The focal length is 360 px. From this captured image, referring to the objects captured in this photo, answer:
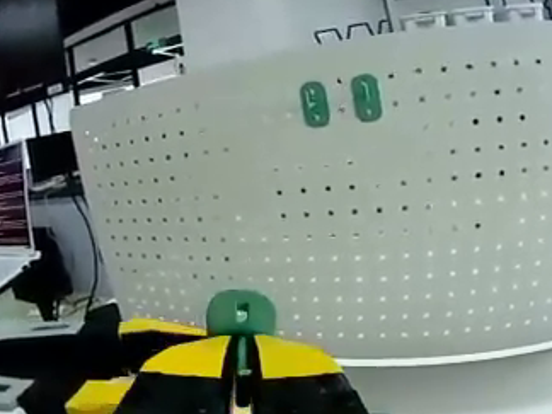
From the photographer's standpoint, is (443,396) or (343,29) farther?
(343,29)

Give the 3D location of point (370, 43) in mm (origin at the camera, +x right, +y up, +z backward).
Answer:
(91, 148, -301)

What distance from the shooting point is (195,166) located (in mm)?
398

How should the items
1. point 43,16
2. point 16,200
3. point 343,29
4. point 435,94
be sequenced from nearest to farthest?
1. point 435,94
2. point 43,16
3. point 16,200
4. point 343,29

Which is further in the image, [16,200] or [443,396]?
[16,200]

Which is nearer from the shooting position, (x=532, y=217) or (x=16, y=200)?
(x=532, y=217)

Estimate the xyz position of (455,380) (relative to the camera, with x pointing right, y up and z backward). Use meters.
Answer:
(0.212, -0.204, -0.347)

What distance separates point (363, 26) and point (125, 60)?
281.0cm

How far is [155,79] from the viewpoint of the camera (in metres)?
3.615

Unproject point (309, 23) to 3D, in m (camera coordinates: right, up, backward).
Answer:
(0.288, 1.408, -2.525)

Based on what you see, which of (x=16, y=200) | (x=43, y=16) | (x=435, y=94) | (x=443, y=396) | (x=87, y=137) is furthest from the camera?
(x=16, y=200)

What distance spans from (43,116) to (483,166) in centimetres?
561.5

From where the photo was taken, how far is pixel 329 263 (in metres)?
0.384

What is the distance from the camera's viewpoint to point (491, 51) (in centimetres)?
26.9

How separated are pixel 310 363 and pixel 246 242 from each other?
319 mm

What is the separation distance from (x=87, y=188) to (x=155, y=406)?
47.5 cm

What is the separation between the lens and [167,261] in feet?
1.492

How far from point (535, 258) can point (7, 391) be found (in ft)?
1.429

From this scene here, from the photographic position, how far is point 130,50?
3.646m

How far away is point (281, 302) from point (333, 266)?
80mm

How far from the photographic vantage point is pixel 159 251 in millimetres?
455

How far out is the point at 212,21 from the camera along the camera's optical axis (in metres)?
2.563

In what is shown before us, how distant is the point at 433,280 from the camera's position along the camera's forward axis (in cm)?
35.5
